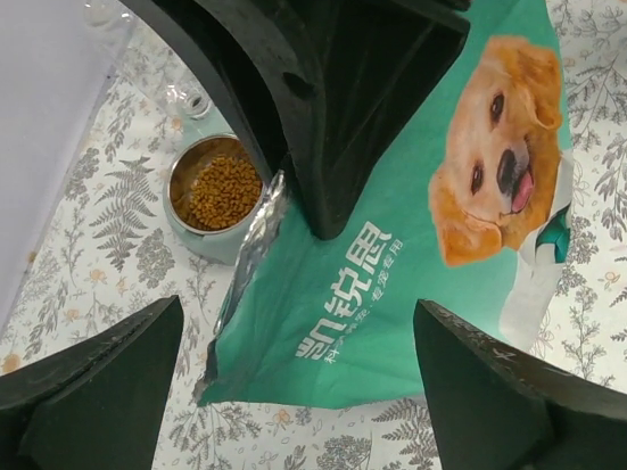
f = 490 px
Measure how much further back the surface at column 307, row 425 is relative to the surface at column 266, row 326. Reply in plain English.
Depth-wise, the surface at column 307, row 425 exceeds the surface at column 266, row 326 by 322 millimeters.
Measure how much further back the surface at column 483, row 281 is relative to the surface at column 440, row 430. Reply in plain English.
Depth-wise, the surface at column 483, row 281 exceeds the surface at column 440, row 430 by 139 millimeters.
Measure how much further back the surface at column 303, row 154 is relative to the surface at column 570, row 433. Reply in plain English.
Depth-wise, the surface at column 303, row 154 exceeds the surface at column 570, row 433 by 70 millimeters.
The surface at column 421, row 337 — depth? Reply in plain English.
The range from the camera to the surface at column 421, row 337 is 145 millimeters.
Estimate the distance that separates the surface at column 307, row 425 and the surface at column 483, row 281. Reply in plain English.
The distance from the surface at column 307, row 425 to the surface at column 483, row 281 is 293 millimeters.
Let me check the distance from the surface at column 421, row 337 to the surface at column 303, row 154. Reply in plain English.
Straight-line distance, the surface at column 421, row 337 to the surface at column 303, row 154: 64 millimeters.
